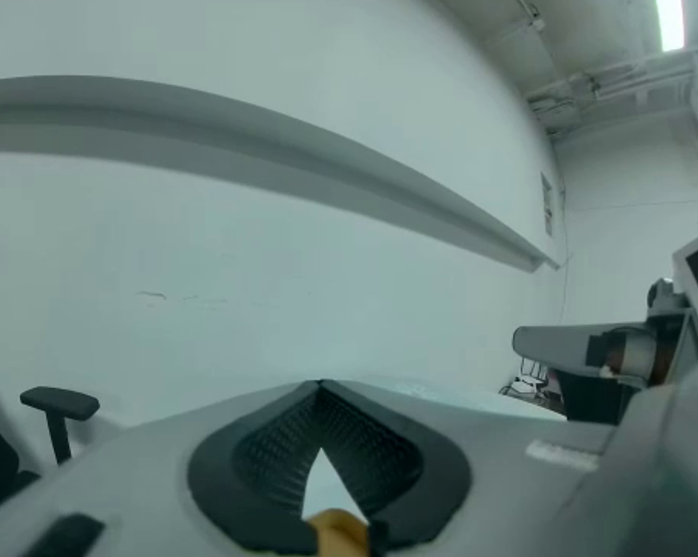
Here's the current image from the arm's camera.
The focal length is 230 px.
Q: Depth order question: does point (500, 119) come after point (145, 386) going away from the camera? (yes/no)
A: yes
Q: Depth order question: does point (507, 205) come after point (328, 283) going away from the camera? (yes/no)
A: yes
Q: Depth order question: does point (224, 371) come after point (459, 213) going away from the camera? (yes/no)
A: no
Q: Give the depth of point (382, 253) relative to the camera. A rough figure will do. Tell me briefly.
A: Point (382, 253) lies at roughly 87 cm from the camera.
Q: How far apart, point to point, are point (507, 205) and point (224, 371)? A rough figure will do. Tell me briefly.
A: Going straight from point (507, 205) to point (224, 371) covers 155 cm.
